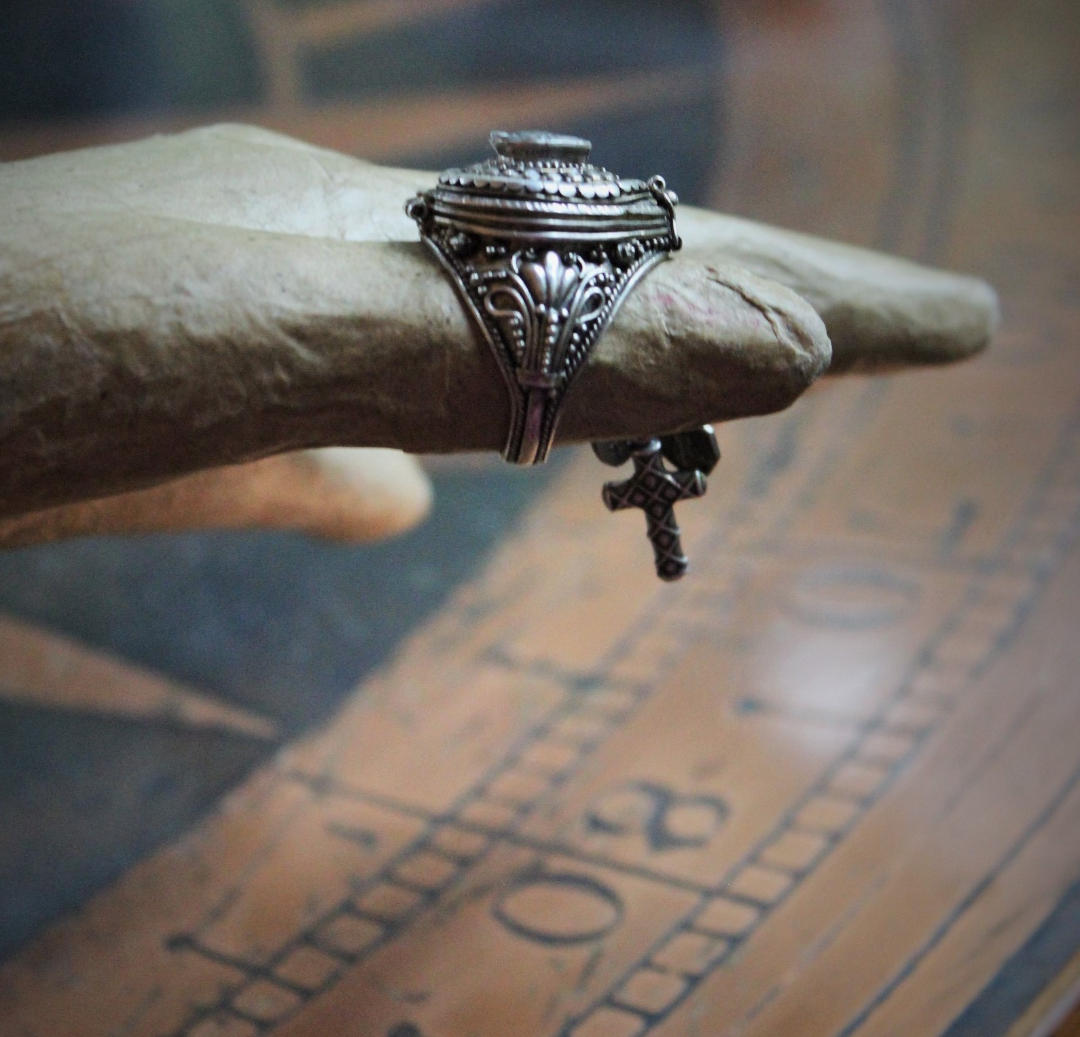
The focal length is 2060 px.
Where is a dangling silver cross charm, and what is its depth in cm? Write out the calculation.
Pixel: (661, 486)
Opposite edges: (660, 578), (664, 437)
Size in pixels = √((664 − 660)² + (578 − 437)²) = 141 px
Physical size ≈ 1.3 cm
Distance from the camera = focal length × physical size / size in pixels = 2060 × 1.3 / 141 = 19.0 cm
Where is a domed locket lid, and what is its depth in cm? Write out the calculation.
Pixel: (549, 192)
Opposite edges: (426, 192), (676, 203)
Size in pixels = √((676 − 426)² + (203 − 192)²) = 250 px
Physical size ≈ 2.2 cm
Distance from the camera = focal length × physical size / size in pixels = 2060 × 2.2 / 250 = 18.1 cm
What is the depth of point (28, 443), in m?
0.16
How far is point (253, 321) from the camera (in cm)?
16.8
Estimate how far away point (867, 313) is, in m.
0.21
